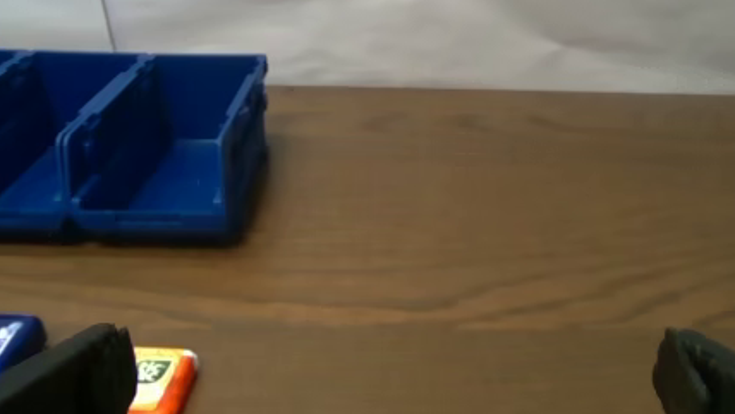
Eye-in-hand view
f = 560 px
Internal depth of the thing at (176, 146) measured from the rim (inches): 3.2
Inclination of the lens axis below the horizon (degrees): 35
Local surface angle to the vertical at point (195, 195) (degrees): 89
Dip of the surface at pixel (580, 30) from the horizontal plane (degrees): 89
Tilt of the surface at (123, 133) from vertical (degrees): 1
